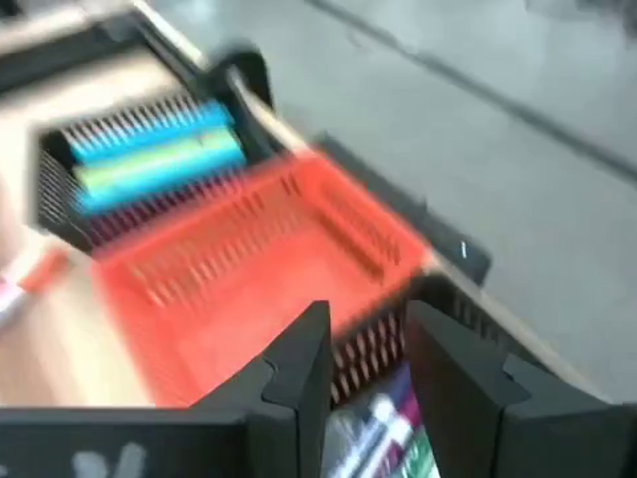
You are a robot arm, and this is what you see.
How far ahead along the tool axis is the magenta marker located at x=385, y=457 from the TCP in centimetres? Reply in plain English. Approx. 5.5 centimetres.
Is the magenta marker located at x=385, y=457 left or right of the robot hand? Reply in plain English. Right, that's it.
what's the side-to-side gap from the fingers to the orange bin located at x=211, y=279
[centimetres] Reply in plain English. About 8.6 centimetres left, I think.
Forward distance along the gripper's pointing direction, fingertips to the orange bin in centimetres? Reply in plain English. 16.1 centimetres forward.
Operator here: in the gripper camera, should I jog up or down to aim at the magenta marker located at x=385, y=457? Reply in plain English. Shift down, then it points at the magenta marker located at x=385, y=457.
